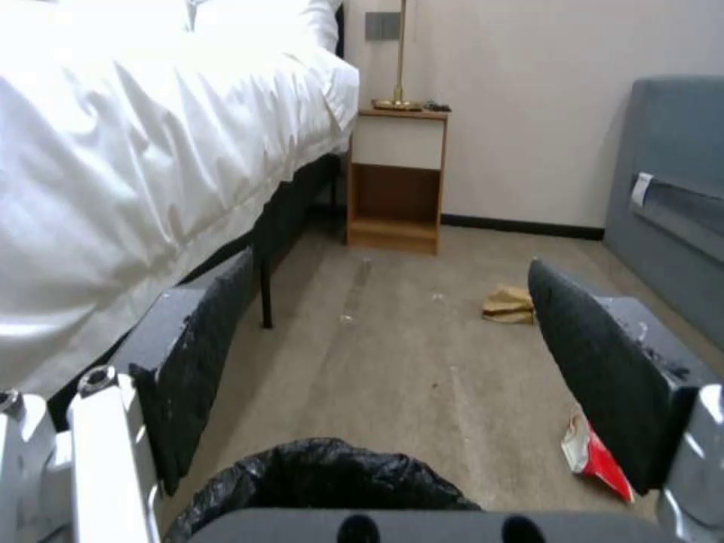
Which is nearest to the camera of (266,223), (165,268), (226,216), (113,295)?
(113,295)

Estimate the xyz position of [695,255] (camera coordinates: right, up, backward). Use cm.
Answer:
(103.8, 3.6, -113.3)

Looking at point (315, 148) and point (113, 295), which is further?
point (315, 148)

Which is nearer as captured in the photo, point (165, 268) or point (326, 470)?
point (326, 470)

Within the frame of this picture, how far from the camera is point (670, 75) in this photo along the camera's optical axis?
5.222 ft

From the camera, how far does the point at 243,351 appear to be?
0.974 metres

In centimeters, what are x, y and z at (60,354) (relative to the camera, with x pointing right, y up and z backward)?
(-26.8, -5.6, -32.6)

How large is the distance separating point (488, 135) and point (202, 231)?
156.7cm

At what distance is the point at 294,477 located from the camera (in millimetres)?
344

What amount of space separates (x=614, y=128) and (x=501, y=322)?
1096 mm

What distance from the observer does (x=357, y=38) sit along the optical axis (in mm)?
1772

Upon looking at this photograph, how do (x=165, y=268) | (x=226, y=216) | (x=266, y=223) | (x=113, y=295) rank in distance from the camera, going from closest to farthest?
(x=113, y=295)
(x=165, y=268)
(x=226, y=216)
(x=266, y=223)

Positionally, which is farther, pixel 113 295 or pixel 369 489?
pixel 113 295

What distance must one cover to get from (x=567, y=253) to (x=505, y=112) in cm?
56.6

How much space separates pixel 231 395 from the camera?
0.840 metres

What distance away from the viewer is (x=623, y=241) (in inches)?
62.05

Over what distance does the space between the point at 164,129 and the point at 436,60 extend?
1564 millimetres

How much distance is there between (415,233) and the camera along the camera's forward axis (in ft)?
5.170

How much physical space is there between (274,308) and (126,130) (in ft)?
2.639

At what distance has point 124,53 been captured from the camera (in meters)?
0.404

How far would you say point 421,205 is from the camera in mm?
1769

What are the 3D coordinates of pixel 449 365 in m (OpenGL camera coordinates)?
(0.229, -0.183, -0.952)

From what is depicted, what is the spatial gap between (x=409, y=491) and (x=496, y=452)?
0.490 m
